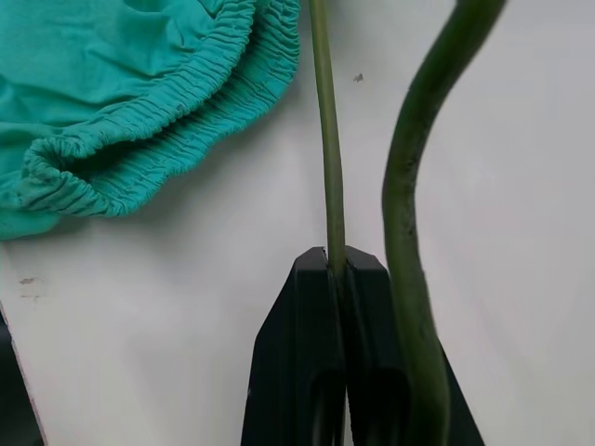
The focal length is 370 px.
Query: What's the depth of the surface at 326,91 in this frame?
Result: About 8.8 cm
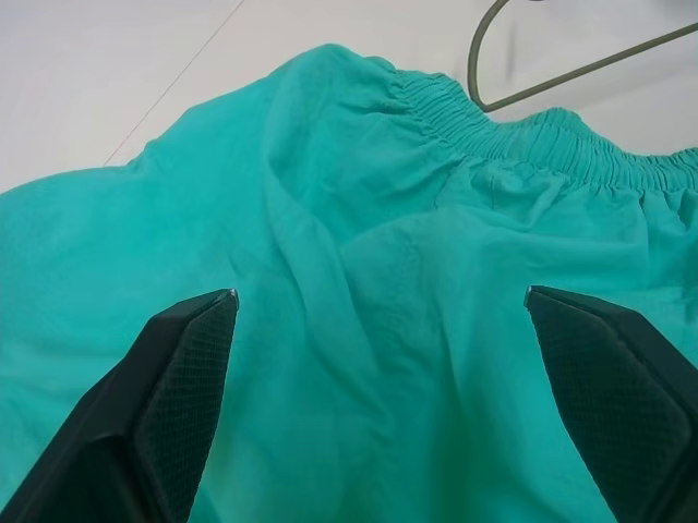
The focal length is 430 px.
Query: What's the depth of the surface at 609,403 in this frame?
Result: About 7.3 cm
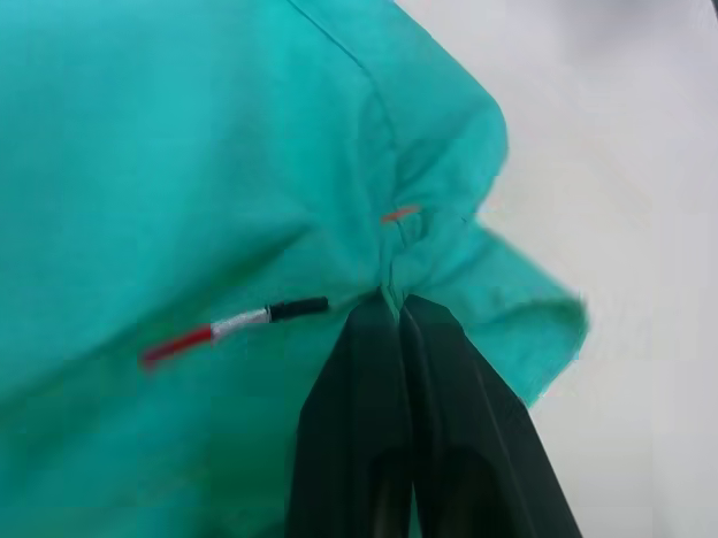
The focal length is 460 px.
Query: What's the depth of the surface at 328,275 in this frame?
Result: About 9.6 cm
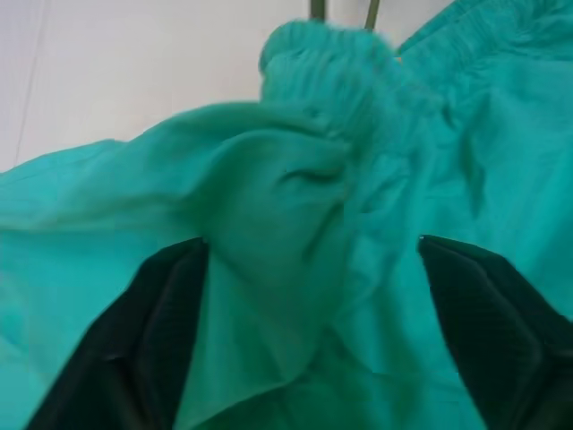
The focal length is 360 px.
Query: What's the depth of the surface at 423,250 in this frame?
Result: About 9.8 cm
